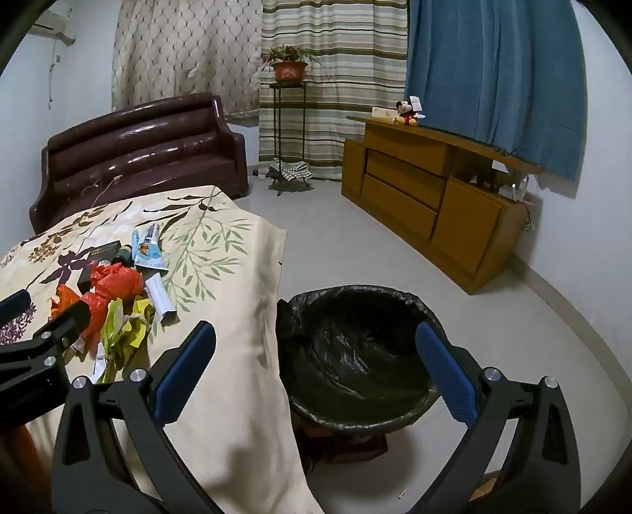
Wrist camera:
- 3D dist the plant stand at pixel [277, 118] to the plush toy at pixel [407, 113]: 1190 mm
- camera range to the plush toy at pixel [407, 113]: 1306 mm
- the wooden cabinet at pixel [427, 198] z-depth: 1189 mm
- dist the black-lined trash bin at pixel [356, 348] to the wooden cabinet at pixel [427, 198]: 1058 mm
- lens-to-pixel [435, 335] distance: 90 mm
- the plant stand at pixel [277, 118] or the black-lined trash bin at pixel [356, 348] farther away: the plant stand
